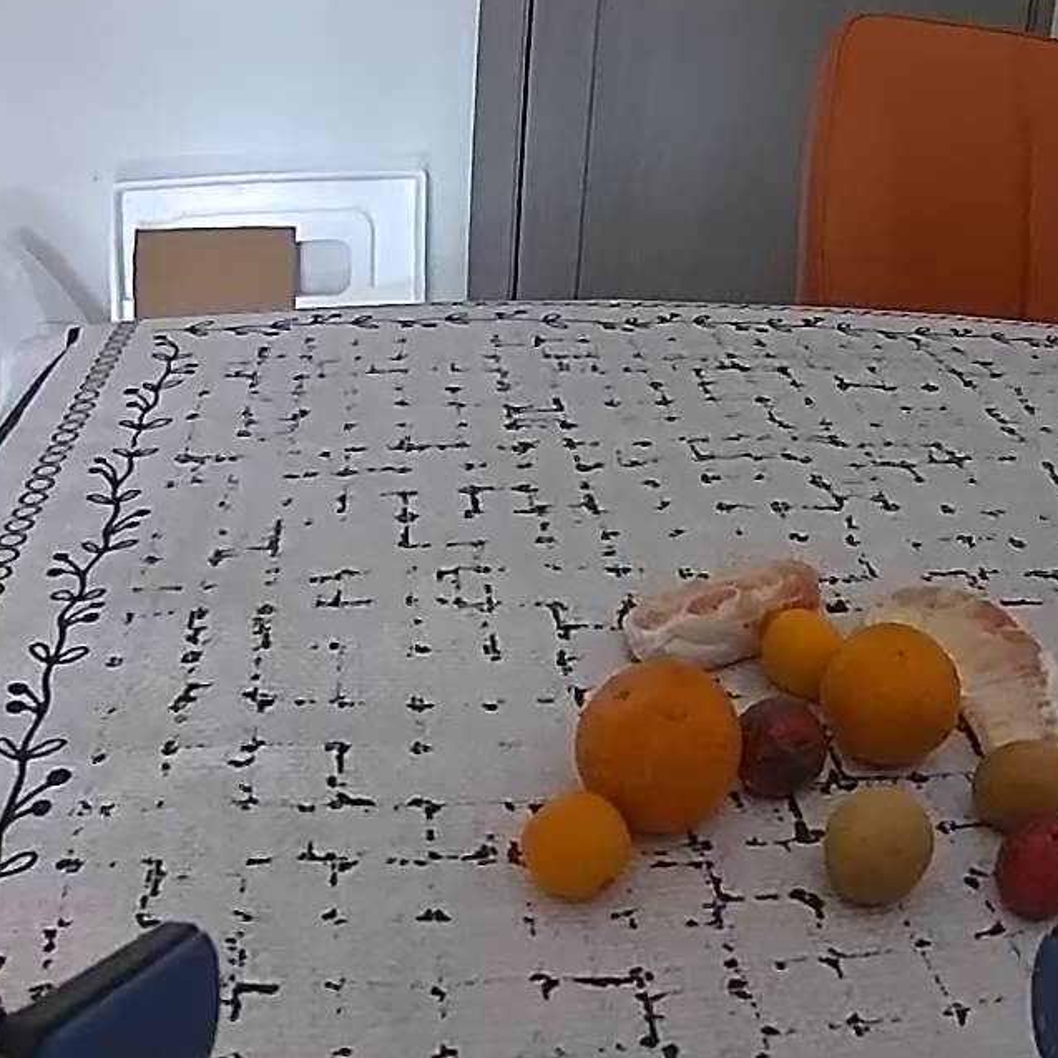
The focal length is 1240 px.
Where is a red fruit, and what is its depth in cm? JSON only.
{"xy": [1043, 872], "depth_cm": 28.1}
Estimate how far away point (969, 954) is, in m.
0.28
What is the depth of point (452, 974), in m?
0.26
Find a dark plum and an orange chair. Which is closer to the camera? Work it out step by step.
Dark plum: pixel (784, 746), depth ≈ 30.9 cm
Orange chair: pixel (1043, 198), depth ≈ 92.9 cm
Depths: 30.9 < 92.9
Answer: dark plum
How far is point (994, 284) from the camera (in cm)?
92.1
